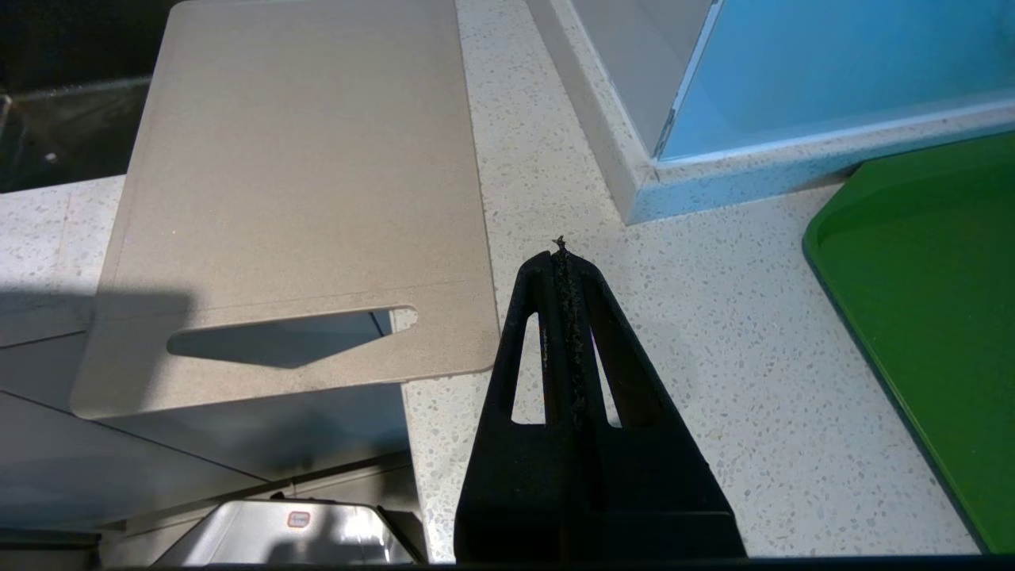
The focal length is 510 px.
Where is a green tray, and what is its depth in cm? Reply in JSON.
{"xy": [910, 235], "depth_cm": 36.7}
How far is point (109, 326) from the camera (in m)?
0.322
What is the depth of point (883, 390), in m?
0.312
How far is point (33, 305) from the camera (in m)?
0.335
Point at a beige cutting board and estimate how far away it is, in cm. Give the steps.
Location: (301, 212)
Endpoints: (117, 213), (476, 169)
Size in the image = √((476 - 117)² + (213 - 169)²) = 362 px
Actual size ≈ 26.0 cm
Distance from the camera = focal length · actual size / size in the image = 510 · 26.0 / 362 = 36.6 cm
